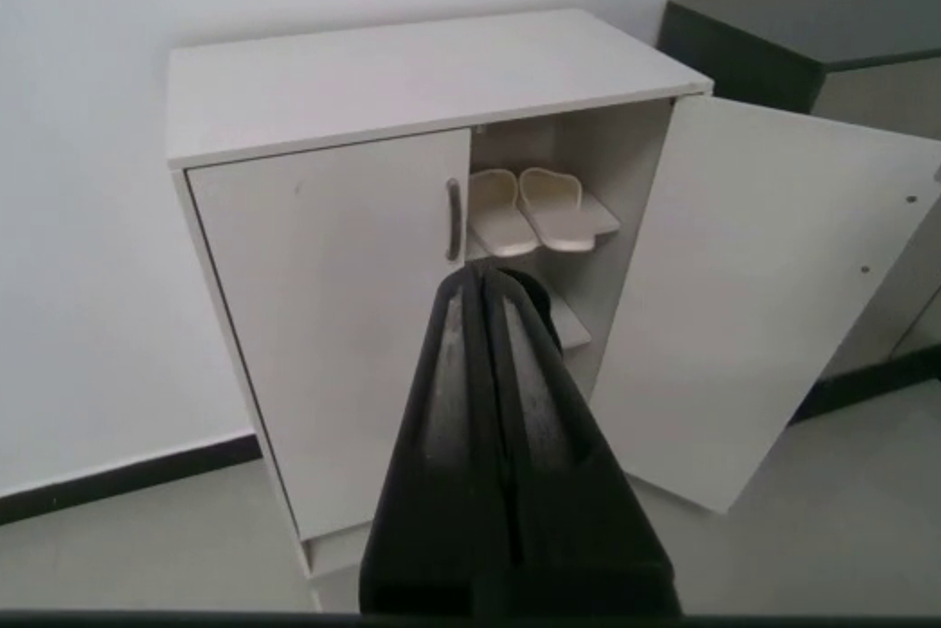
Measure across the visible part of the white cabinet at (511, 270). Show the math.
True size: about 67.9 cm
Endpoints: (222, 316), (933, 203)
Size in the image = sqrt((933 - 222)^2 + (316 - 203)^2) = 720 px
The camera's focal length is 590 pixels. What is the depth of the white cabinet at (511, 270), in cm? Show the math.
Depth = focal length * true size / size in the image = 590 * 67.9 / 720 = 55.6 cm
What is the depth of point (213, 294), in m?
0.526
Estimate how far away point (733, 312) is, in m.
0.698
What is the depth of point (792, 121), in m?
0.554
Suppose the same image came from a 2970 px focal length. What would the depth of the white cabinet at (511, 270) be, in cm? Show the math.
Depth = focal length * true size / size in the image = 2970 * 67.9 / 720 = 280.1 cm
